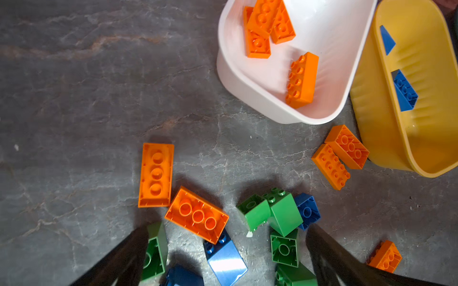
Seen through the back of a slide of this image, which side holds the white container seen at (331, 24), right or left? Left.
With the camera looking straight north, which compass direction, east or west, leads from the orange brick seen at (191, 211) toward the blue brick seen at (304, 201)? East.
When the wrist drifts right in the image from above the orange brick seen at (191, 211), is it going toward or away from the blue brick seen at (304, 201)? Toward.
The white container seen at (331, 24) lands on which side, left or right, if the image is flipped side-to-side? Left.
